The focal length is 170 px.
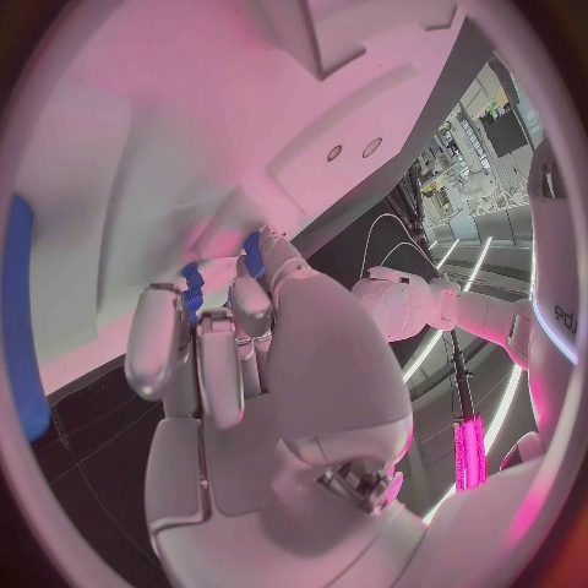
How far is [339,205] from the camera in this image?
250 mm

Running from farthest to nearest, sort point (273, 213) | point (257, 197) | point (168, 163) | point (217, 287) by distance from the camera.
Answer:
1. point (217, 287)
2. point (273, 213)
3. point (257, 197)
4. point (168, 163)

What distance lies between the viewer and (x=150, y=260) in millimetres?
78

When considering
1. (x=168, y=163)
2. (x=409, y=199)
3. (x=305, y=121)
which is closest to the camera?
(x=168, y=163)

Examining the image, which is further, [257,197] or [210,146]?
[257,197]

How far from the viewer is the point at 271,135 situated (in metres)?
0.067

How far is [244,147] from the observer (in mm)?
64

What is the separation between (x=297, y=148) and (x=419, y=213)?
0.700 meters

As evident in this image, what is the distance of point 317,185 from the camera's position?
0.426 feet

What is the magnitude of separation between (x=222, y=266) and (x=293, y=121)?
0.437 feet

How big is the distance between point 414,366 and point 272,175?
113.16 inches

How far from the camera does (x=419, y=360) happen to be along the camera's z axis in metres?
1.993

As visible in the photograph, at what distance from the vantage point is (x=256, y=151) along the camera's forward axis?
70 mm

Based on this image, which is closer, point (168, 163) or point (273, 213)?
point (168, 163)

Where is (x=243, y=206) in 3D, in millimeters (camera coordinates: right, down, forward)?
(-29, -45, 98)

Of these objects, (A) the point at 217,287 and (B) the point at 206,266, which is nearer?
(B) the point at 206,266

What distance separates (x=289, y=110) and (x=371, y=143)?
9.5 cm

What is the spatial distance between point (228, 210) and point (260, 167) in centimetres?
2.8

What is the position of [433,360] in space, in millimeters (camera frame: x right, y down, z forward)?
(2527, 940, 2139)

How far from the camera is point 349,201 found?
271 millimetres

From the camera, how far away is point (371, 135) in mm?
97

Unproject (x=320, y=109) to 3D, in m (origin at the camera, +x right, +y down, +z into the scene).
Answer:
(0.017, -0.078, 0.066)

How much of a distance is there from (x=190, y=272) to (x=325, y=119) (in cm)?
12.7
